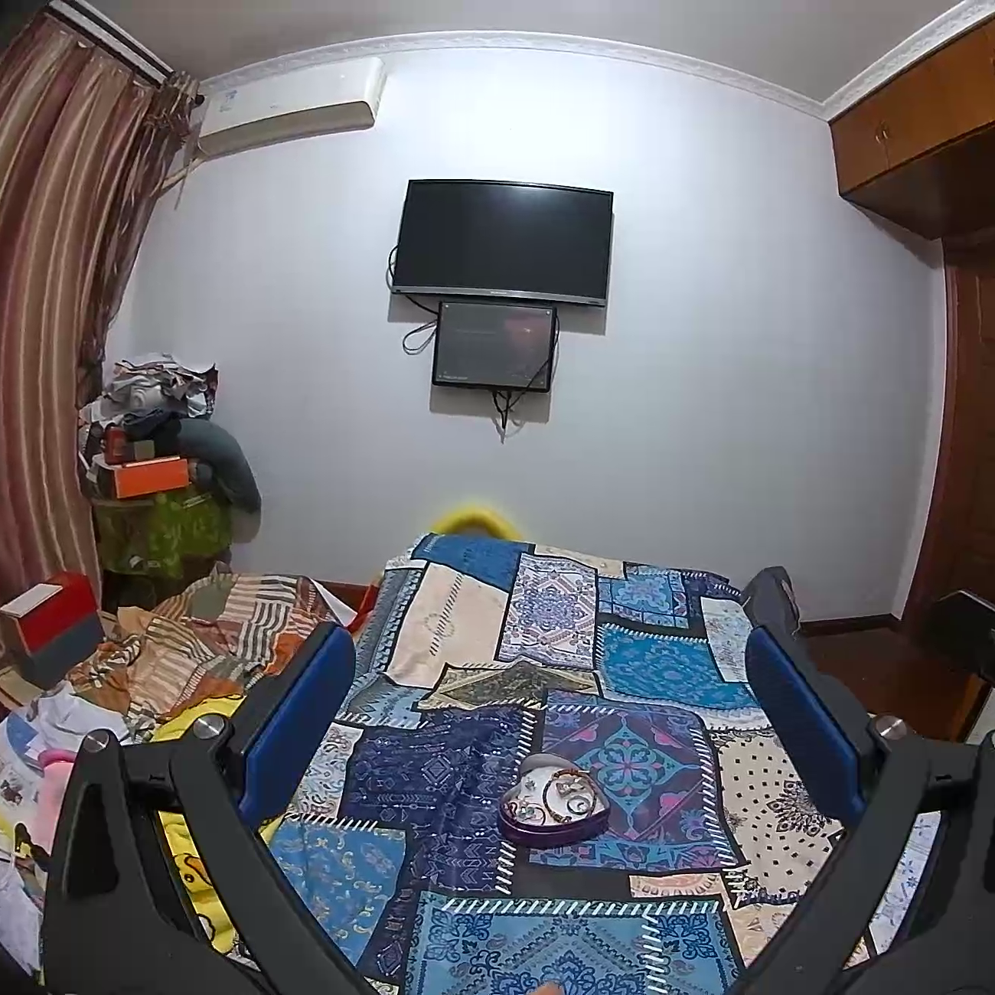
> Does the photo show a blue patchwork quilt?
Yes
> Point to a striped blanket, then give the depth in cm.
(227, 627), 86.2 cm
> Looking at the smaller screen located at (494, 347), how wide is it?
Roughly 38.3 cm
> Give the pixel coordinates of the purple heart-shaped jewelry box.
(552, 800)
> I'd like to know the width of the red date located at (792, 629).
Red date not found
